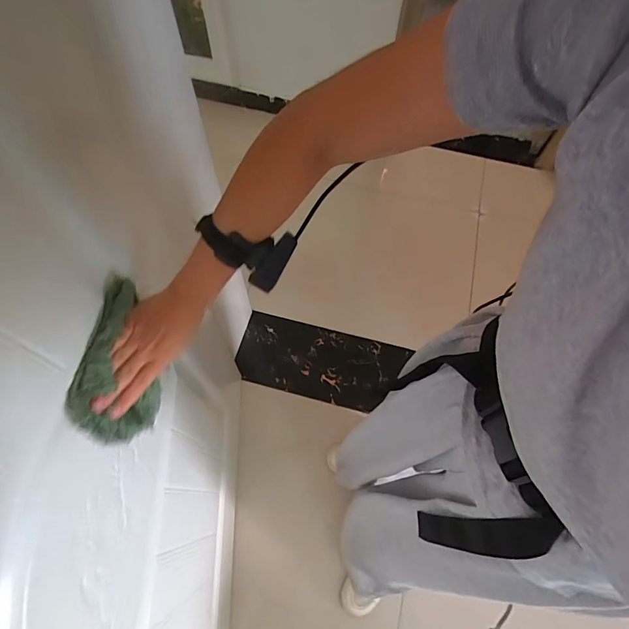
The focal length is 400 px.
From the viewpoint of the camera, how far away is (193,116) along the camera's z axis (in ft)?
3.280

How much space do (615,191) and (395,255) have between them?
5.186 feet

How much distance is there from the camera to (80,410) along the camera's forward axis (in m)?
0.346

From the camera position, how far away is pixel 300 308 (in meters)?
1.807

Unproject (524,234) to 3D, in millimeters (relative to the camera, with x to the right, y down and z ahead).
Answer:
(895, -340, 1707)

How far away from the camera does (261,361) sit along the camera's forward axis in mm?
1376

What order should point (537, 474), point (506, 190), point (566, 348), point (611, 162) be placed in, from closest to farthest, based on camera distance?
point (611, 162), point (566, 348), point (537, 474), point (506, 190)

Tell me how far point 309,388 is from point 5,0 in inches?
44.85

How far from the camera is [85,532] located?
1.182 ft

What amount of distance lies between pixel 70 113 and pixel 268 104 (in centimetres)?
120.7

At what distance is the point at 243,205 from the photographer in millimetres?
394

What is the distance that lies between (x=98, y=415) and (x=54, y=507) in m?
0.076

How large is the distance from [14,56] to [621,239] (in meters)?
1.022

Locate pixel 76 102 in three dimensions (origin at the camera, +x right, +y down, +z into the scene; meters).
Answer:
(-0.533, -0.473, 0.896)

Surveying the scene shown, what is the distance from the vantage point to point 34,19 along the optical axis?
69.3 cm

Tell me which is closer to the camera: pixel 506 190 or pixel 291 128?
pixel 291 128

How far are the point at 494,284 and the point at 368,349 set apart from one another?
2.640ft

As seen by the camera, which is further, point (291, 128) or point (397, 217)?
point (397, 217)

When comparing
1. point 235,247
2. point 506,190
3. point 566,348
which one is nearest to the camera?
point 566,348

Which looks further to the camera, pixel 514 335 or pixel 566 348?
pixel 514 335

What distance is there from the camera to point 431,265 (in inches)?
69.69

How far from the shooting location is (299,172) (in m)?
0.365

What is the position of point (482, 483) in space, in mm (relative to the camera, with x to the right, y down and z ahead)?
(158, 159, 377)
